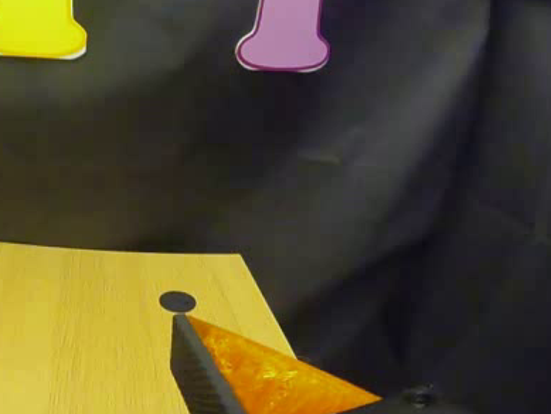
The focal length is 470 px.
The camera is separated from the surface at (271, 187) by 764 mm.
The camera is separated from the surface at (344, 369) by 997 mm.
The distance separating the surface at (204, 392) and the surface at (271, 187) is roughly 646 mm.
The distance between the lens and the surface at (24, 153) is 565 mm.
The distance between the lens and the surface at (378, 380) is 926 mm.
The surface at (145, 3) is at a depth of 523 mm.
